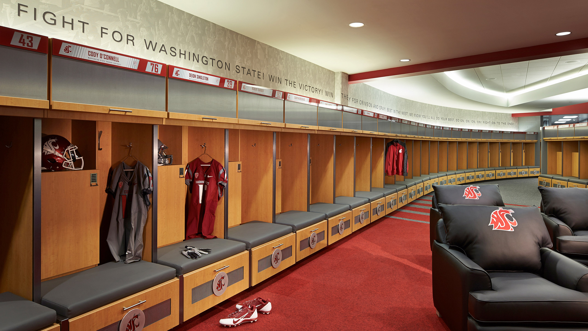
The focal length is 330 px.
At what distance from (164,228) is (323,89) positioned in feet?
12.2

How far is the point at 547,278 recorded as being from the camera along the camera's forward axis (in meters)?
2.29

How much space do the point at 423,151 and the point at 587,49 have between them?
5.81m

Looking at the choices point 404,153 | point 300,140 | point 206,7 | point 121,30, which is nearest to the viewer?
point 121,30

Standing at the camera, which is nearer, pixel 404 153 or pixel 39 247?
pixel 39 247

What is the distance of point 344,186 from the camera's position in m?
5.59

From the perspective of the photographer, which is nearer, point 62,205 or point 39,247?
point 39,247

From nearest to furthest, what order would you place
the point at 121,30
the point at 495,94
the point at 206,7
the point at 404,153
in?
1. the point at 121,30
2. the point at 206,7
3. the point at 404,153
4. the point at 495,94

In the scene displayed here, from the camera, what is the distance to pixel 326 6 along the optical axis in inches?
126

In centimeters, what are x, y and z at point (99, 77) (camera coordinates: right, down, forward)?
(-118, -53, 200)

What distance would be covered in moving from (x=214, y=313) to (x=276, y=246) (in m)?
0.85

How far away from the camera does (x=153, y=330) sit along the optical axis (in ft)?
6.79

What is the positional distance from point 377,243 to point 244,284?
2.39m

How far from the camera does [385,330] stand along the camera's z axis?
2396mm

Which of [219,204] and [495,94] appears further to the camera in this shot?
[495,94]

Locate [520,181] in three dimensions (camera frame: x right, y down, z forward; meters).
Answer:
(8.22, 0.60, 11.94)

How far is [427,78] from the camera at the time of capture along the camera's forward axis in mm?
7141

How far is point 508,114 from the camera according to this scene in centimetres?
1432

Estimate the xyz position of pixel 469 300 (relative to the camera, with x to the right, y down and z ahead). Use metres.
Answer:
(1.08, 0.83, 2.03)

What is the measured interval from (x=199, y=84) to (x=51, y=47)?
1.04 m

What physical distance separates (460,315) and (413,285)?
113cm

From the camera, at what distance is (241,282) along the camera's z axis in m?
2.79

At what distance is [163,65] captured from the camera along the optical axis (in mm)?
2383
